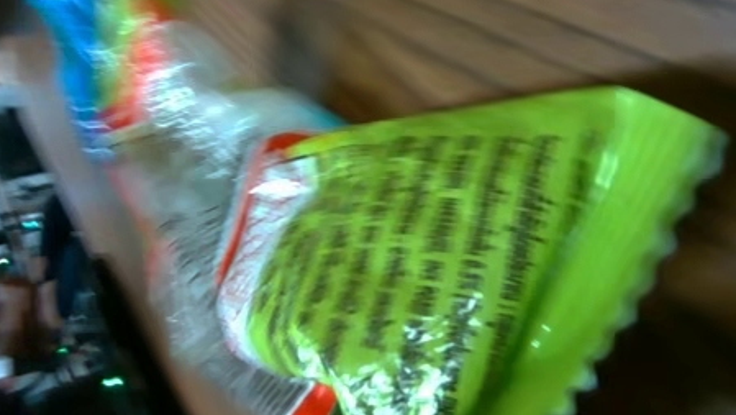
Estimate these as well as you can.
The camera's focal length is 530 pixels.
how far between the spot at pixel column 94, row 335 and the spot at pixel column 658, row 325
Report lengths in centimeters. 49.4 centimeters.
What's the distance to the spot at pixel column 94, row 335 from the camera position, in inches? 18.7 inches.
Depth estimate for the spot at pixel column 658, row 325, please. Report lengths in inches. 3.2 inches.
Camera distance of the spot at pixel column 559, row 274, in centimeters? 7.1 centimeters.
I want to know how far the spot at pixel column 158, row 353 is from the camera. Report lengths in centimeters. 43.8 centimeters.
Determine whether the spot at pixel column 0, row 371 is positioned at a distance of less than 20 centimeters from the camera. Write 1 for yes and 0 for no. 0
